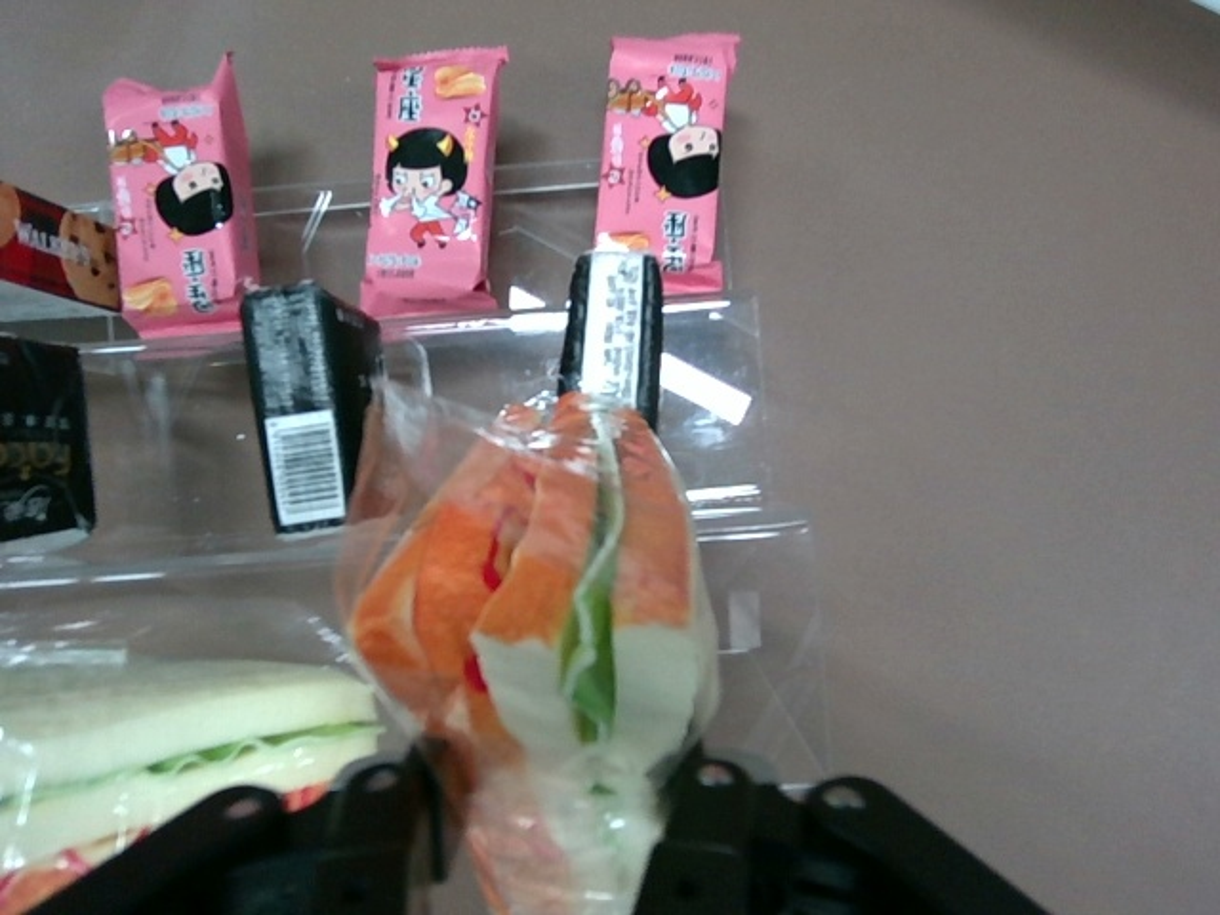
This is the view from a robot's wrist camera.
(1) Does nudging the sandwich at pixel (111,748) on its left side, as the camera sees it, move it farther or closer, relative to the small black packet at pixel (311,347)?
Solution: closer
(2) The gripper is over the small black packet at pixel (311,347) and must go to the sandwich. Which way across the image should it move, left or right?
Solution: left
